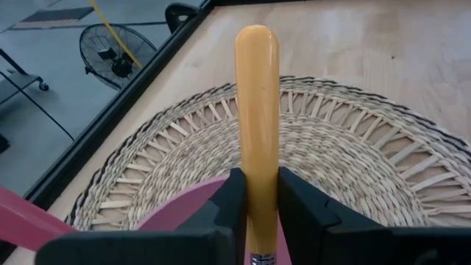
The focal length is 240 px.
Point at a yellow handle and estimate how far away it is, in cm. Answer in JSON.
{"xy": [257, 56], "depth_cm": 8.7}
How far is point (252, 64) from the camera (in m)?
0.088
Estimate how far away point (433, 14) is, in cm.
34.3
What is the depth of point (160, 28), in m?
2.648
